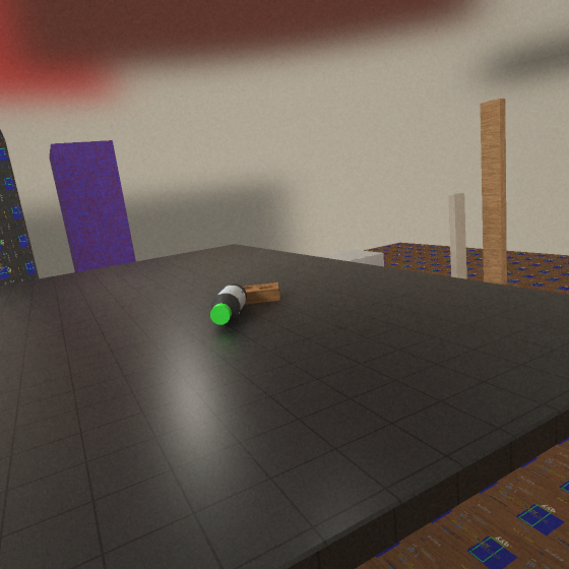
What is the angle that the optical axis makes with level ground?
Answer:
13 degrees
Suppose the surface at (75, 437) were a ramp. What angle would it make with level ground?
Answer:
0 degrees
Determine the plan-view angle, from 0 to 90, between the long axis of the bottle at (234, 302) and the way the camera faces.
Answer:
6 degrees
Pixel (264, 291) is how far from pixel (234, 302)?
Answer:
117 millimeters
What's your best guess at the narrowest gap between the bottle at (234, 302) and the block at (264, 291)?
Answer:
19 millimeters
